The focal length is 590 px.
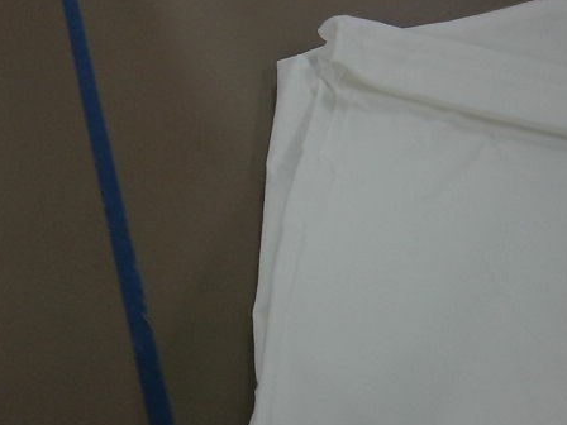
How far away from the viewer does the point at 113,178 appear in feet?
0.987

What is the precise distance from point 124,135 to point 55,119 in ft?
0.143

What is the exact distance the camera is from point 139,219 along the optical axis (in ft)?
0.943

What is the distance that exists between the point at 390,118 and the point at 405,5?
8.8cm

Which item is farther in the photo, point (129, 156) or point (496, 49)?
point (496, 49)

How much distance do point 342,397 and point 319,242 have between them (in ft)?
0.237

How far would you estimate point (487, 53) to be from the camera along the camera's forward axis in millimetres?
329

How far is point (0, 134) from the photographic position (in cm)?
32.0

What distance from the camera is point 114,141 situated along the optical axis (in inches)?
12.34

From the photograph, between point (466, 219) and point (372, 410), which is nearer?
point (372, 410)

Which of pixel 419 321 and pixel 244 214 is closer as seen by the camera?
pixel 419 321

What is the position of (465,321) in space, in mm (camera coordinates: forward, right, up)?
(249, 76, -46)

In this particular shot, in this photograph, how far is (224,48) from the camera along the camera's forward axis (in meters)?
0.344

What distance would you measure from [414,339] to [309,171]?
0.097m

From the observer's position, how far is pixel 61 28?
14.19 inches

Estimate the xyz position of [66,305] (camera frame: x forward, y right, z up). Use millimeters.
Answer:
(266, -100, -43)

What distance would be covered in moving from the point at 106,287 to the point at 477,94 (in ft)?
0.695

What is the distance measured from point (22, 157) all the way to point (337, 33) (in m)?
0.188

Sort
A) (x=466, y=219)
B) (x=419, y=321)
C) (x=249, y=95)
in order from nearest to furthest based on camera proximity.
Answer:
1. (x=419, y=321)
2. (x=466, y=219)
3. (x=249, y=95)

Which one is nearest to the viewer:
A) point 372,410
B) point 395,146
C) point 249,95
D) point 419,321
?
point 372,410

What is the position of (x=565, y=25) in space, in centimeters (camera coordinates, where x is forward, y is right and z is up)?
(33.8, 15.6, 10.4)

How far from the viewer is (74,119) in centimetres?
32.3

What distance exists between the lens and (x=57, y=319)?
0.860ft
